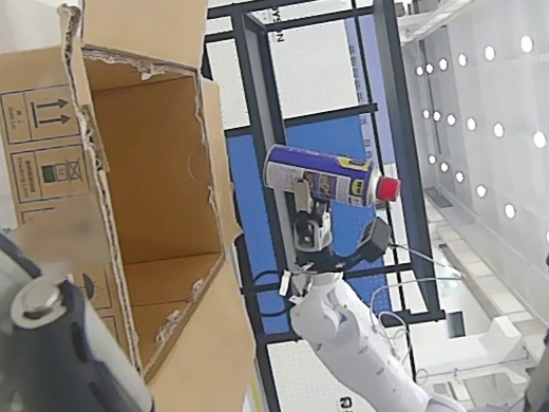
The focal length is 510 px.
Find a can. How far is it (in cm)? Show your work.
Pixel: (339, 180)
Endpoints: (265, 165), (397, 191)
Size in the image = √((397 − 265)² + (191 − 165)²) = 135 px
Real size ≈ 19.1 cm
Distance = focal length × real size / size in the image = 510 × 19.1 / 135 = 72.2 cm
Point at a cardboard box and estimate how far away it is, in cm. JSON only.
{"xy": [91, 145], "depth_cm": 31.3}
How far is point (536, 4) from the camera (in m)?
5.79
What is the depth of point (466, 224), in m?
6.96
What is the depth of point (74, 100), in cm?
30.8
